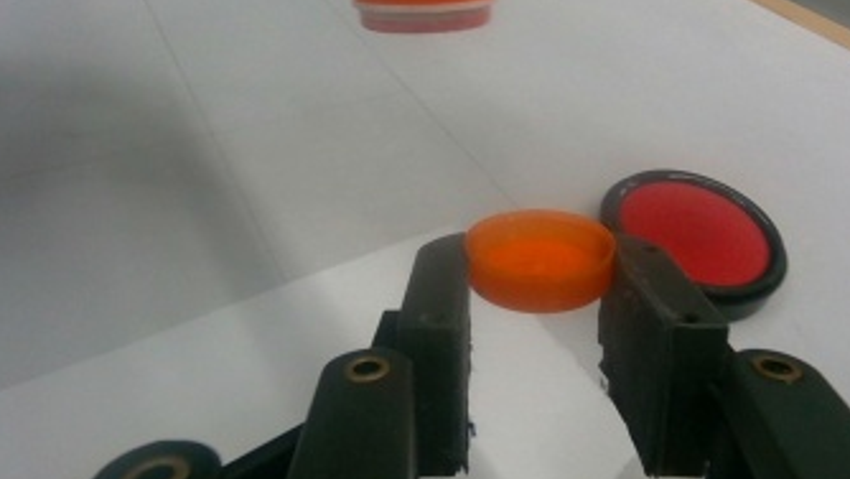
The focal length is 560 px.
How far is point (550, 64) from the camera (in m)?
0.302
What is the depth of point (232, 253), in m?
0.186
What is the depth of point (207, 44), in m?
0.277
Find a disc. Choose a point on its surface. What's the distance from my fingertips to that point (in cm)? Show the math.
Where the fingertips would meet: at (531, 281), depth ≈ 11.2 cm
Disc: at (693, 235), depth ≈ 20.0 cm
Ahead = object depth - fingertip depth = 20.0 - 11.2 = 8.8 cm
Right of the fingertips ≈ 6.6 cm
Down from the fingertips ≈ -1.1 cm
Total distance = √(ahead² + right² + down²) = √(8.8² + 6.6² + (-1.1)²) = 11.1 cm
